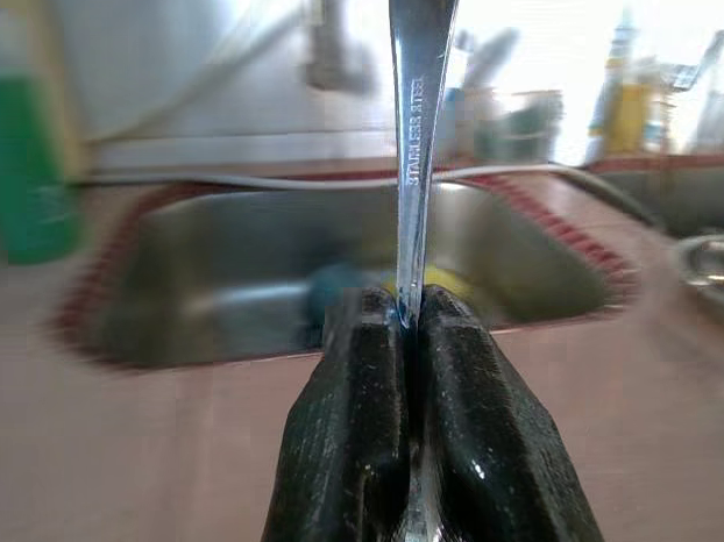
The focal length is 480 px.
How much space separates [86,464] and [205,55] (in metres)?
0.476

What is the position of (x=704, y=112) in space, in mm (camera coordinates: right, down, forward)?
(473, -220, 640)

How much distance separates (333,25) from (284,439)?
22.60 inches

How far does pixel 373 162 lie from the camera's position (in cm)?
61.2

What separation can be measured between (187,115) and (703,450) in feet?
1.880

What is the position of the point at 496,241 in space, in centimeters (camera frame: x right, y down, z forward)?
(15.3, -3.4, 53.6)

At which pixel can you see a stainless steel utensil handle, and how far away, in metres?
(414, 152), 0.090 metres

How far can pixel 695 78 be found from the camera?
0.599 m

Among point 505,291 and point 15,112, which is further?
point 505,291

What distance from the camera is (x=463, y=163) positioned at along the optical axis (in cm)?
58.4

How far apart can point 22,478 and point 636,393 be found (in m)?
0.280

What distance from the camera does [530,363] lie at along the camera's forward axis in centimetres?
25.5

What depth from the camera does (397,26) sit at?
9.2 centimetres

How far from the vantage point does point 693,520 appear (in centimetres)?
17.6

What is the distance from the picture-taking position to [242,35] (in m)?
0.534

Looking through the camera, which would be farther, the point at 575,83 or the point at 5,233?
the point at 575,83

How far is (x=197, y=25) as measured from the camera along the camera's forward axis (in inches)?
20.50

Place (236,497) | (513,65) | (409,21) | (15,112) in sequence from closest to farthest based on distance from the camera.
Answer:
1. (409,21)
2. (236,497)
3. (15,112)
4. (513,65)
